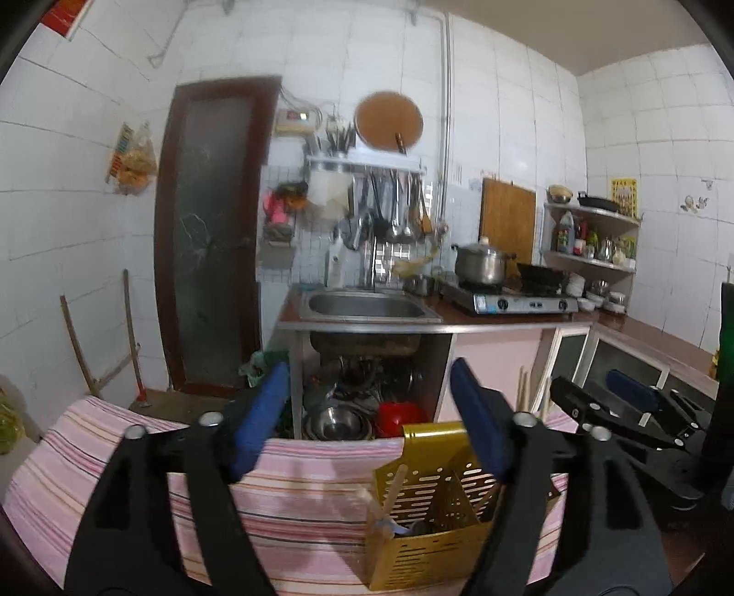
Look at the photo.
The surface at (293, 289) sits 50.5 inches from the camera.
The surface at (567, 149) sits 59.7 inches from the camera.
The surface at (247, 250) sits 52.9 inches from the camera.
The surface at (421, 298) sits 52.4 inches from the camera.
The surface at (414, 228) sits 54.1 inches from the camera.
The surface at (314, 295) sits 47.7 inches from the camera.
